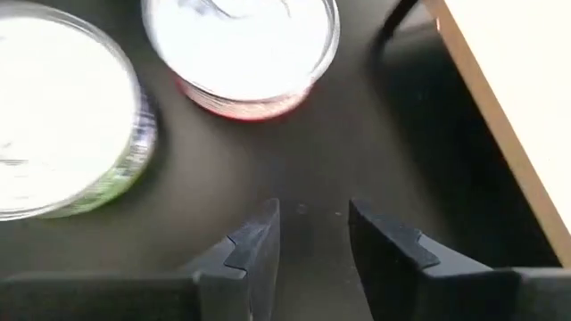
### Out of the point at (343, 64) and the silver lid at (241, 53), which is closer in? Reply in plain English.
The silver lid at (241, 53) sits closer.

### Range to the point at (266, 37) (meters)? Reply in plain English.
It's about 0.121 metres away.

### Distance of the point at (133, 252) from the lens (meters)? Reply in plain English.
It's about 0.136 metres away.

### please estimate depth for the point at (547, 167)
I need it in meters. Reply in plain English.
Approximately 0.131 metres.

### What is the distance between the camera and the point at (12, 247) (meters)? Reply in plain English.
0.129 metres, roughly.

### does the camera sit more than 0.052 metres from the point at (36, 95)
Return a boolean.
True

